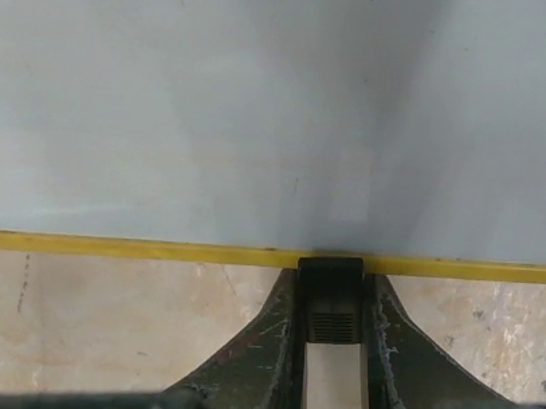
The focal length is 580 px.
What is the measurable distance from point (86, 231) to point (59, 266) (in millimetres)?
13

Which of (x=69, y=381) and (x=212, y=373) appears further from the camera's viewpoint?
(x=69, y=381)

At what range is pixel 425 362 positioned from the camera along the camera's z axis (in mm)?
87

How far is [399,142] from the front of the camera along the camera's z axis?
4.26 inches

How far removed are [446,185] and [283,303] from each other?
0.04 metres

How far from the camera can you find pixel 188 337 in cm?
15.9

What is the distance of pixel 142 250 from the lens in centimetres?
15.9

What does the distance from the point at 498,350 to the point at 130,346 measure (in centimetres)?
9.8

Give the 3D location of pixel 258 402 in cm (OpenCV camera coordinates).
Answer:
(-0.2, 2.4, 7.2)

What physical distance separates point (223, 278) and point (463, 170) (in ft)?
0.24

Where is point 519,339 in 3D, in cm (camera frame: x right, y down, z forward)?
(6.5, 3.6, 14.5)

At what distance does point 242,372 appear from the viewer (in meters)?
0.09

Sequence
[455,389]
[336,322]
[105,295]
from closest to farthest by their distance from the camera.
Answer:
1. [455,389]
2. [336,322]
3. [105,295]

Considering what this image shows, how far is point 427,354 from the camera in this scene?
0.09 metres

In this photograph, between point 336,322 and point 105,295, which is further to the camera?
point 105,295

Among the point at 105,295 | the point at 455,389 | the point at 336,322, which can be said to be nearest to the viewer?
the point at 455,389

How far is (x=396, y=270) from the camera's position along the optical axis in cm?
14.8

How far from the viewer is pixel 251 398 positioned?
7.4 centimetres

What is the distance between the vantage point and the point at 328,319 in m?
0.11

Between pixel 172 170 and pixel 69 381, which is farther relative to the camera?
pixel 69 381

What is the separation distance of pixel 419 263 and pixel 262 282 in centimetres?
4.1

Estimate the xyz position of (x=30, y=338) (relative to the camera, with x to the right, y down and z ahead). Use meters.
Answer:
(-0.064, 0.036, 0.165)

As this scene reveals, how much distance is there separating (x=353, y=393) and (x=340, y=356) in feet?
0.11
